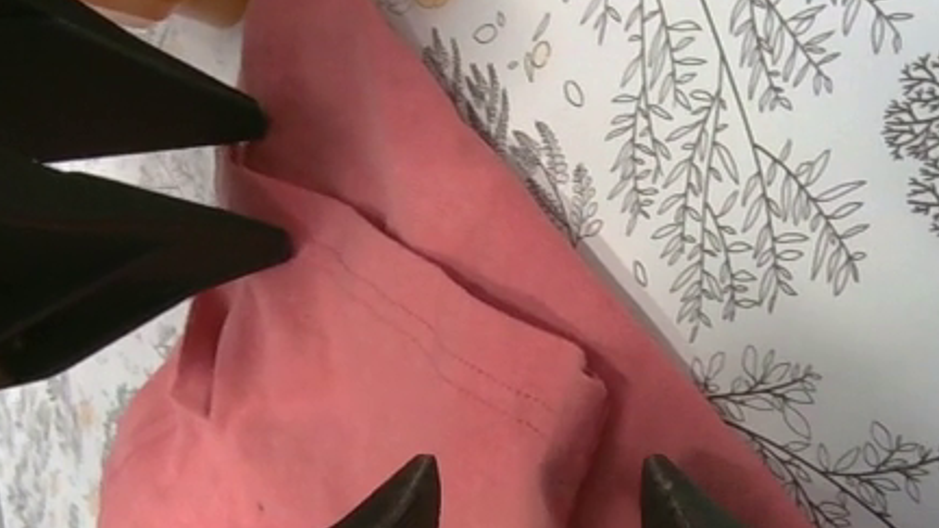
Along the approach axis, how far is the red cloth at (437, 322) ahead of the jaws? 5.2 centimeters
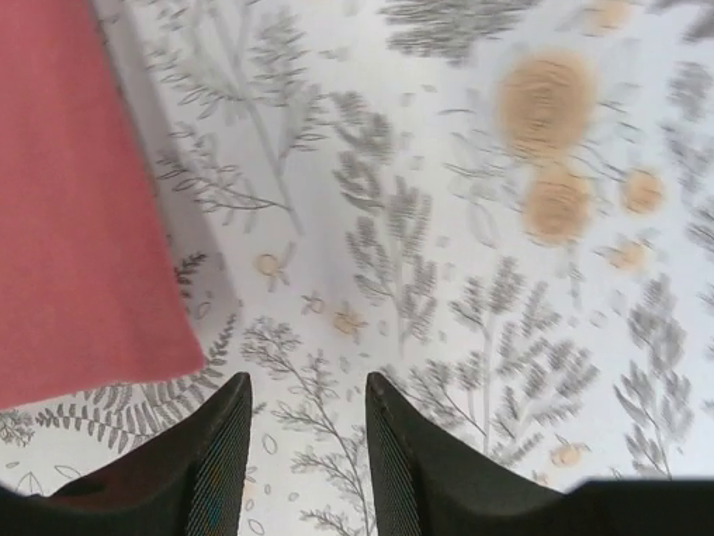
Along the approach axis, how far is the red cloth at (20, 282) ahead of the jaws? 5.6 centimeters
